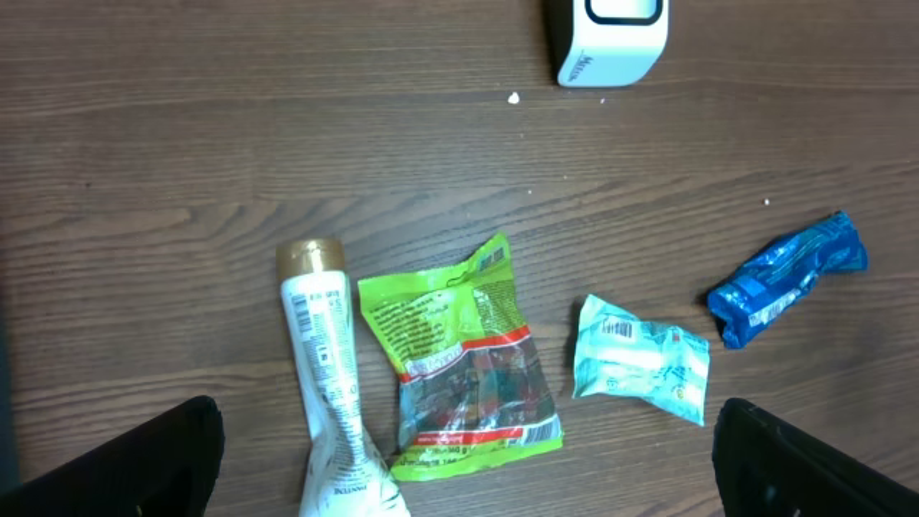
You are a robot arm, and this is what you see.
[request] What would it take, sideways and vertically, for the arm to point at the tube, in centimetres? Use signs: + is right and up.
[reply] -7.0, -19.2
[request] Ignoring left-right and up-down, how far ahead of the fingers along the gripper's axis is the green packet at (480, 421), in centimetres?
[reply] 18.5
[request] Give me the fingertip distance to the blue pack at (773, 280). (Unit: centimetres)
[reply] 43.8
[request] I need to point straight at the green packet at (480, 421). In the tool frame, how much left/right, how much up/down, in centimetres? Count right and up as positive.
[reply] 1.4, -18.6
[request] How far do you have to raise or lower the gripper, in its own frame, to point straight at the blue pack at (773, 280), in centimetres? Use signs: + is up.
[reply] -13.2
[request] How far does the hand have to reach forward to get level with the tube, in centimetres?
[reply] 13.3
